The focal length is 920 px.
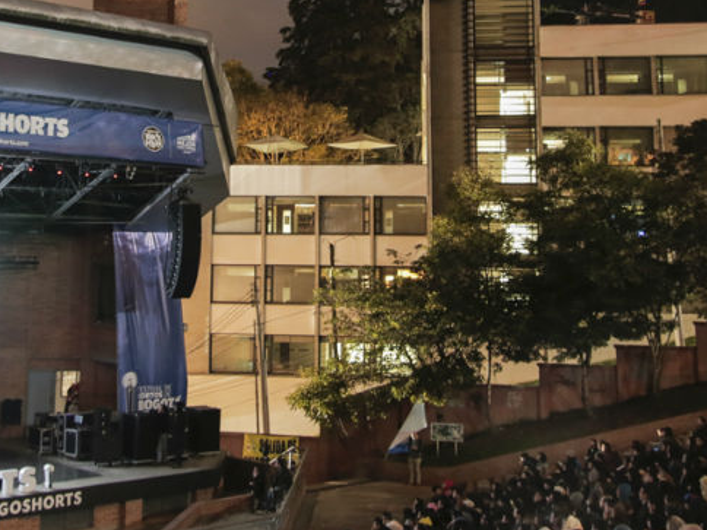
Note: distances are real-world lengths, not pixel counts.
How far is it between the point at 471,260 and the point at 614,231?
11.8 feet

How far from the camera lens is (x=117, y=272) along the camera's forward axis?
2109cm

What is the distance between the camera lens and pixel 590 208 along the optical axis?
929 inches

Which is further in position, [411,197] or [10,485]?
[411,197]

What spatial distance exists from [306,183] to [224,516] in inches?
708

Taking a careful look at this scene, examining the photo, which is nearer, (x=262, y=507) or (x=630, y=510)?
(x=630, y=510)

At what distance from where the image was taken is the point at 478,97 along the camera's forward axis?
3730 cm

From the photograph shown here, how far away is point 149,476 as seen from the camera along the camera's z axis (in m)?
18.7

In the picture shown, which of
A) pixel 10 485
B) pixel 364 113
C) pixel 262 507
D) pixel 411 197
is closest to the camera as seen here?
pixel 10 485

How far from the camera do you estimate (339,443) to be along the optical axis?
26713mm

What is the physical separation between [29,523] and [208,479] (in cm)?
413

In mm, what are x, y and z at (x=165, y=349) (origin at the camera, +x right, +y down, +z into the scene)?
(-4424, 1980, 21454)

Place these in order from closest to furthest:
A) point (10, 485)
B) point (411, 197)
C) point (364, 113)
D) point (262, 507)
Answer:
point (10, 485) < point (262, 507) < point (411, 197) < point (364, 113)

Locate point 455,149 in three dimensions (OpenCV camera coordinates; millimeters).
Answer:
(3986, -4640, 37213)

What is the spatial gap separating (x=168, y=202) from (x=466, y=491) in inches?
355

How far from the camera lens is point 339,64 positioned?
4808 centimetres

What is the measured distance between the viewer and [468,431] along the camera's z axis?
86.6 ft

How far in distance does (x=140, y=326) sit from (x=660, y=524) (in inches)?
505

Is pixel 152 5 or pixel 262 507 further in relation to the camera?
pixel 152 5

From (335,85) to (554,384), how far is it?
26.4 meters

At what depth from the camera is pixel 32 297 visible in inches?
917

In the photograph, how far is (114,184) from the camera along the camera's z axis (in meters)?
20.4

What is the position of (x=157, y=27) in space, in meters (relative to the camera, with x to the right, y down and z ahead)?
(-3.44, -4.16, 15.67)
